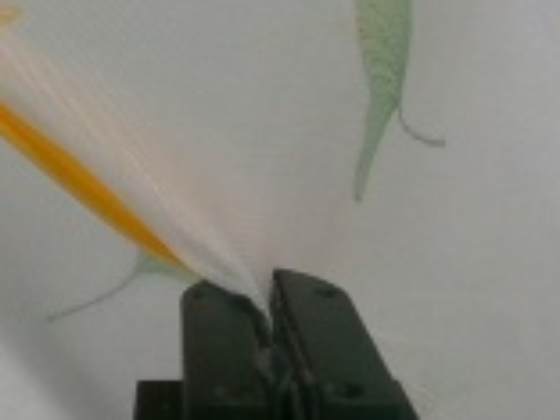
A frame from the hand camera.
<question>What's the distance from my viewpoint to pixel (324, 364)? Roughly is fine.</question>
<answer>3in</answer>
<question>Is pixel (533, 353) nearer the camera than pixel (271, 360), or is it the reverse?</question>
<answer>pixel (271, 360)</answer>
<question>How far into the scene is pixel (102, 339), counting from the camera? Roughly is fine.</question>
<answer>8in</answer>
<question>What depth would a depth sensor at the camera report for pixel (249, 288)? Roughly is fine.</question>
<answer>5in</answer>
<question>So how far is pixel (324, 364) from pixel (533, 353)? Roughly is fine.</question>
<answer>6in</answer>
<question>How far is it from pixel (310, 8) over to pixel (102, 339)? Roughly is fine.</question>
<answer>5in</answer>
<question>Can you tell if pixel (310, 8) is more than 20in away from the camera?</question>
<answer>no</answer>
